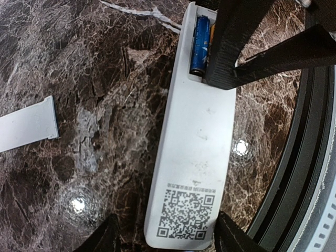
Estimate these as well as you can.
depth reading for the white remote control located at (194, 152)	8.5cm
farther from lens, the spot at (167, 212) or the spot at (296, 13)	the spot at (296, 13)
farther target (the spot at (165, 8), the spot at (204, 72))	the spot at (165, 8)
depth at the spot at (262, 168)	11.2cm
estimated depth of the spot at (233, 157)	11.0cm
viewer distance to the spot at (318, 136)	12.3cm
